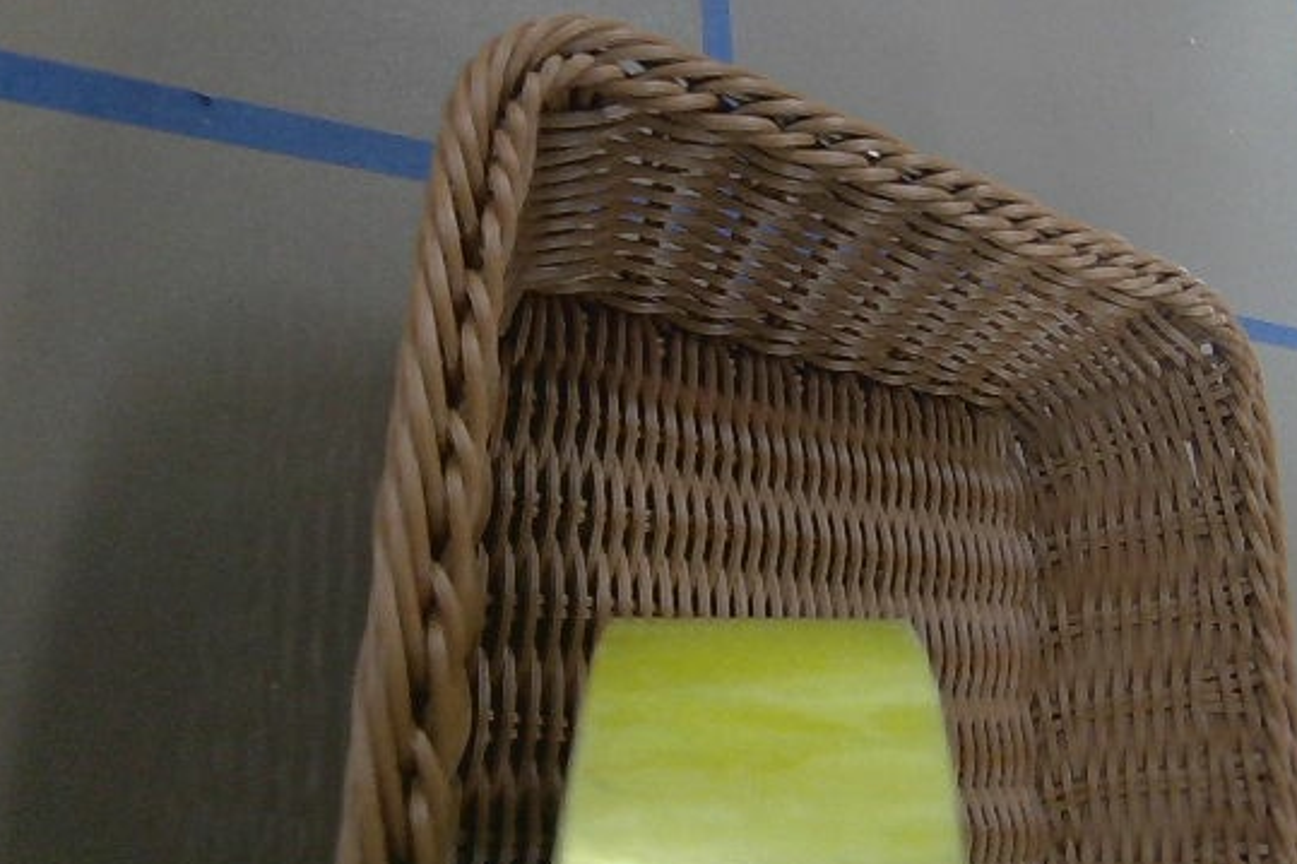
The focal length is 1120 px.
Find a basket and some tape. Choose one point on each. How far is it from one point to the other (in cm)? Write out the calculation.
Basket: at (701, 215), depth ≈ 24.5 cm
Tape: at (764, 771), depth ≈ 16.7 cm
Offset across the image ≈ 9.4 cm
Depth offset = 24.5 − 16.7 = 7.8 cm
Straight-line distance = √(offset across the image² + depth offset²) = √(9.4² + 7.8²) = 12.2 cm
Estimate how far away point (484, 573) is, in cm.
22.8
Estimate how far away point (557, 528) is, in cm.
24.1
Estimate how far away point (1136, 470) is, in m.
0.324
